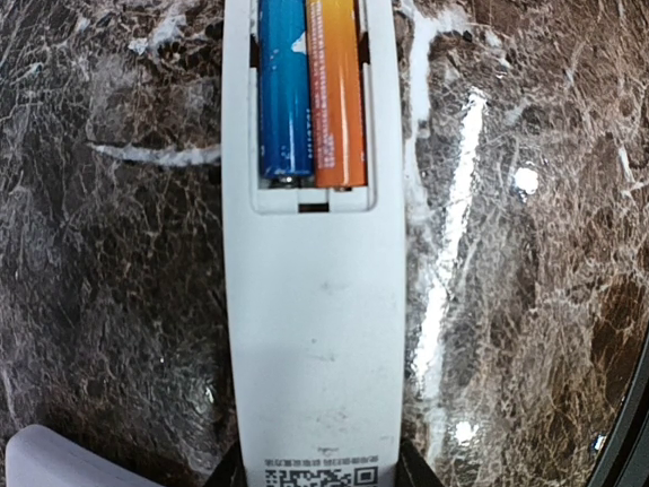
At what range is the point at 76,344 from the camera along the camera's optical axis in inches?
3.64

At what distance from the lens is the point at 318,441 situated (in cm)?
7.5

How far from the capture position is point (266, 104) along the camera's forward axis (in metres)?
0.072

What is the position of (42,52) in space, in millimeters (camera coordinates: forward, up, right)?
(88, 61, -88)

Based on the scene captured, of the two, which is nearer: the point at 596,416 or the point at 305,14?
the point at 305,14

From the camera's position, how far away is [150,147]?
0.299ft

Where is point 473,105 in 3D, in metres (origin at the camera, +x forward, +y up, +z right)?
(0.093, 0.036, 0.039)

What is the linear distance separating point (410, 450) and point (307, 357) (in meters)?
0.035

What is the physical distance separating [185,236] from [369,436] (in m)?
0.064

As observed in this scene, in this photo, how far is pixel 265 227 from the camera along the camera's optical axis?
71mm

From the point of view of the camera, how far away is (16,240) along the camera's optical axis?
0.091 metres

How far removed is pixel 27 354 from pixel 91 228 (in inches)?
1.90

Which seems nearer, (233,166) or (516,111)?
(233,166)

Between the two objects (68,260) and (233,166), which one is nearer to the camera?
(233,166)

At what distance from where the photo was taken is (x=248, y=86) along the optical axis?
7.0cm

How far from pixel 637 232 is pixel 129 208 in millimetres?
150

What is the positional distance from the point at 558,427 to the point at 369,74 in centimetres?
11.5

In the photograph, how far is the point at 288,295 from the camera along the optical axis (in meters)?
0.072

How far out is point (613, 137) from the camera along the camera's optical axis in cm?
9.4

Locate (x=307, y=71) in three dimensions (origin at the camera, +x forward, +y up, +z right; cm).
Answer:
(7.2, 3.4, -0.3)
